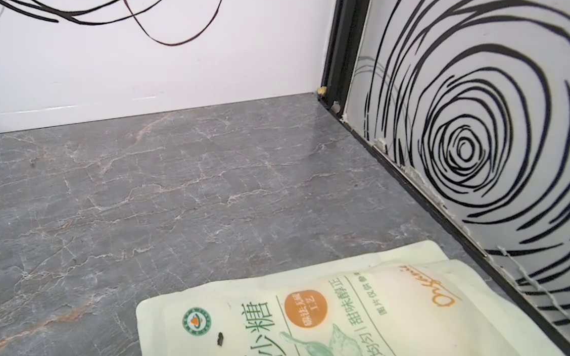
the spot at pixel <338, 120> compared to the spot at pixel <202, 167>, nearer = the spot at pixel <202, 167>
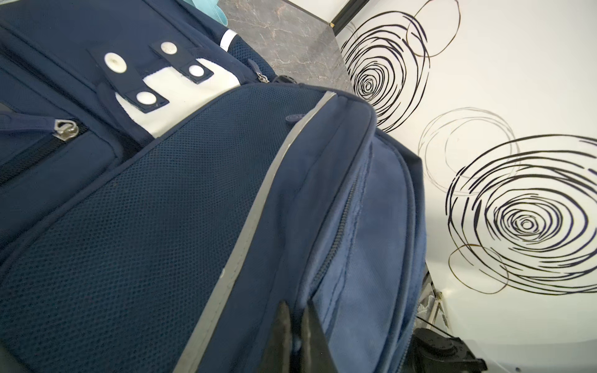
the spot at pixel <200, 201> compared to the spot at pixel <182, 60>, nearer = the spot at pixel <200, 201>
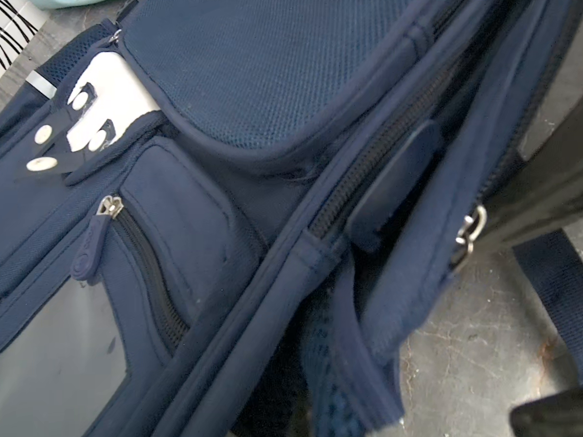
the spot at pixel <340, 395> compared to the spot at pixel <152, 190>, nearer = the spot at pixel <340, 395>
